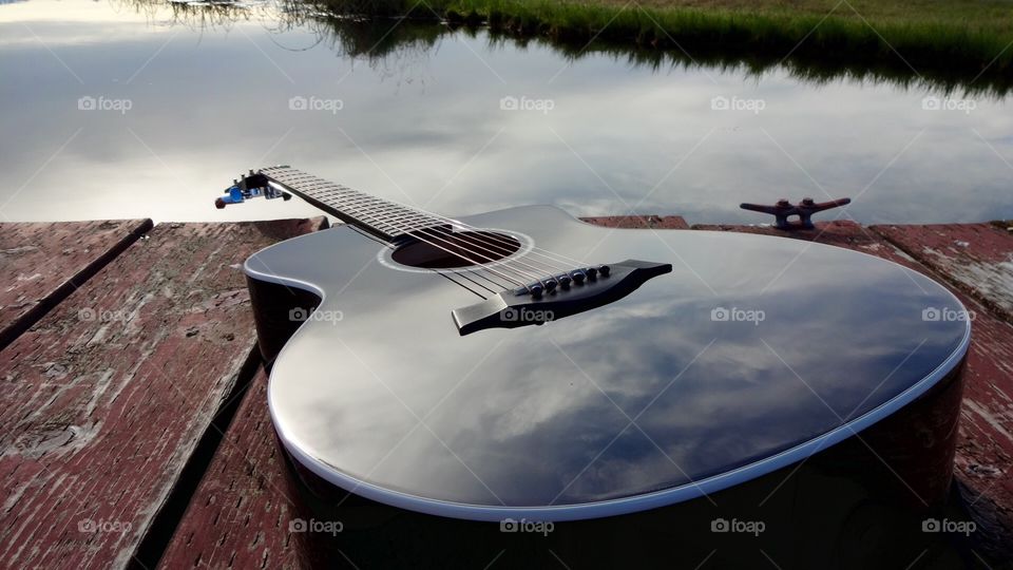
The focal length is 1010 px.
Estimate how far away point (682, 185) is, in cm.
144.1
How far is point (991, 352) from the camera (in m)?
0.883
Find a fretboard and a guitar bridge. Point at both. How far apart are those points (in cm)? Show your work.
Fretboard: pixel (351, 204), depth ≈ 107.9 cm
Guitar bridge: pixel (556, 298), depth ≈ 78.0 cm
Offset in the image plane ≈ 22.5 cm
Depth offset = 107.9 − 78.0 = 29.9 cm
Distance = √(offset in the image plane² + depth offset²) = √(22.5² + 29.9²) = 37.4 cm
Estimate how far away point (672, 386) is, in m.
0.658
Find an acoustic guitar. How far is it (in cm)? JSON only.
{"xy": [588, 356], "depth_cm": 69.7}
